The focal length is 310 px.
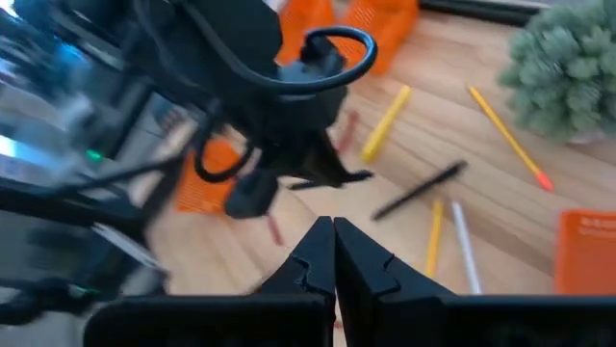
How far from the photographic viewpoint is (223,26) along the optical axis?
17.0 centimetres

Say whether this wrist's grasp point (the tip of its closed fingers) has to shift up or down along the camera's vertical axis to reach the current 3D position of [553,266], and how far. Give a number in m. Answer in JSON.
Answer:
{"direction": "down", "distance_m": 0.075}

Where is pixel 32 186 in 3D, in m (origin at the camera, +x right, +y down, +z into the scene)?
(-0.538, 0.021, 0.610)

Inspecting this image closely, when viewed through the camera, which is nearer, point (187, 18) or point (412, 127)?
point (187, 18)

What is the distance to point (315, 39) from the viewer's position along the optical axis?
241mm

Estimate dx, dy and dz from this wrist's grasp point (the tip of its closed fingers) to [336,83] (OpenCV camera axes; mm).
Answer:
(10, -81, 103)

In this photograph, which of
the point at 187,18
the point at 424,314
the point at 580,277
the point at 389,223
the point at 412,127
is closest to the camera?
the point at 424,314

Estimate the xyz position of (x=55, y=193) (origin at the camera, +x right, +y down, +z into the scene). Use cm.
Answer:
(-50.7, 3.6, 62.7)

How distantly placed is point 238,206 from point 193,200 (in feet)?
1.467

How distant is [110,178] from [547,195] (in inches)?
29.98

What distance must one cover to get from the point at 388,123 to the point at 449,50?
0.145 meters

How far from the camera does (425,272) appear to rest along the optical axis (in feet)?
1.257

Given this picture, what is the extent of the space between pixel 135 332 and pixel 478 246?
40.0cm

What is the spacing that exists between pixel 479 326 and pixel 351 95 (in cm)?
54.8

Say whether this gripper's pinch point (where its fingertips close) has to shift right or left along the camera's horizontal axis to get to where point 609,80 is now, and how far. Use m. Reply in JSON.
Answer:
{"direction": "right", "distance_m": 0.236}

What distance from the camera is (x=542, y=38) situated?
0.292 meters

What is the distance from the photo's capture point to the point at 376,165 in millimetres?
477

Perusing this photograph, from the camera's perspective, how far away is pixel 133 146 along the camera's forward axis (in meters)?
1.022

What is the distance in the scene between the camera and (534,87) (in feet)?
0.949

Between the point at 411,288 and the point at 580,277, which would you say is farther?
the point at 580,277

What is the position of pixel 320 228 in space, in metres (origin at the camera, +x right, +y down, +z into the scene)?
(0.005, 0.016, 0.094)

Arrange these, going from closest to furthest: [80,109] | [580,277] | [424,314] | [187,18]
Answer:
[424,314] → [187,18] → [580,277] → [80,109]

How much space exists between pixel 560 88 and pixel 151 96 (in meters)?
1.049

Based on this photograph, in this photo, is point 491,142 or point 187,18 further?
point 491,142

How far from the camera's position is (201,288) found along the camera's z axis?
59.4 cm

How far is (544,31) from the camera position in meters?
0.293

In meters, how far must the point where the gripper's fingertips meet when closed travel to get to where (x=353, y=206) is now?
0.371
